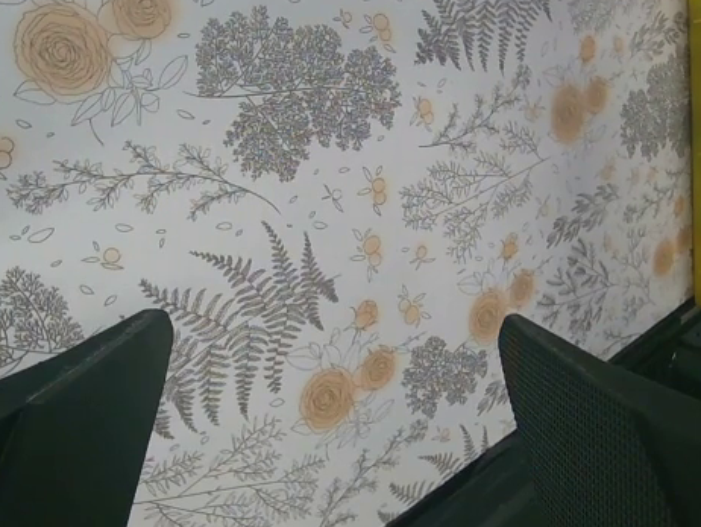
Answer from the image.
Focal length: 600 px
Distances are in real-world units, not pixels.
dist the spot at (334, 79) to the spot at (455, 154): 10.9 cm.
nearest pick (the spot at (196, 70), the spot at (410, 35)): The spot at (196, 70).
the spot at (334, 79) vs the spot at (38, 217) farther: The spot at (334, 79).
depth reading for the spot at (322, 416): 36.8 cm.
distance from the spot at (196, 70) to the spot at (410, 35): 14.2 cm.
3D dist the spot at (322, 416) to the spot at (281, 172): 15.2 cm.
